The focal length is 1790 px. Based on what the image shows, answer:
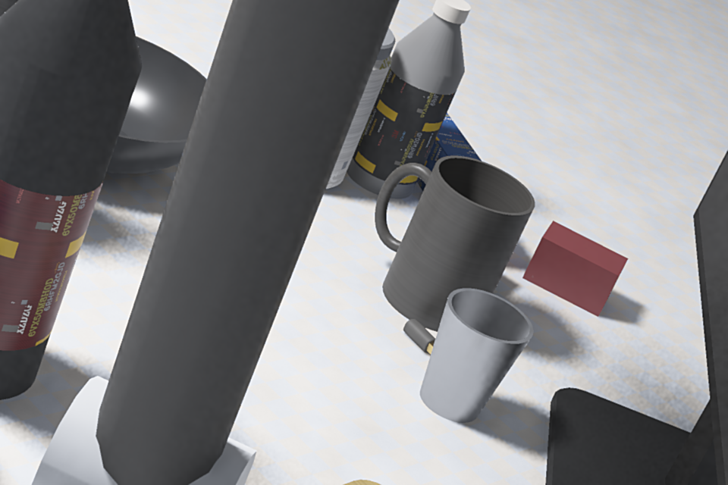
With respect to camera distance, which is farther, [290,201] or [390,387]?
[390,387]

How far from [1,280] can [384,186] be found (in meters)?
0.432

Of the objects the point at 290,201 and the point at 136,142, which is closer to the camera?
the point at 290,201

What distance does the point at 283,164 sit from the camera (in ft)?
2.351

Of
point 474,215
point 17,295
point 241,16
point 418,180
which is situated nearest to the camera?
point 241,16

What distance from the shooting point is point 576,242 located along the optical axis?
5.042 ft

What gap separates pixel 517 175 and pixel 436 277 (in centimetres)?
36.2

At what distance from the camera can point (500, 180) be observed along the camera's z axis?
4.681 ft

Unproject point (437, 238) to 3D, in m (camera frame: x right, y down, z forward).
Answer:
(0.057, -0.003, 1.375)

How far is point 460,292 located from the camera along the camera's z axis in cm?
130.1

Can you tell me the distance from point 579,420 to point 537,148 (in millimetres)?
505

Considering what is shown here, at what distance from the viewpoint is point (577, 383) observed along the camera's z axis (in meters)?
1.417

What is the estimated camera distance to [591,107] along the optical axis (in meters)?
1.951

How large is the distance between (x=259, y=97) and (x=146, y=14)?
3.464 feet

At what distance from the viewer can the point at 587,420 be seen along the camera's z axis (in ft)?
4.439

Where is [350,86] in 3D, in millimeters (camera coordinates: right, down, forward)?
(-5, -61, 704)

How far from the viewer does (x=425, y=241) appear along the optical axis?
1.383 m
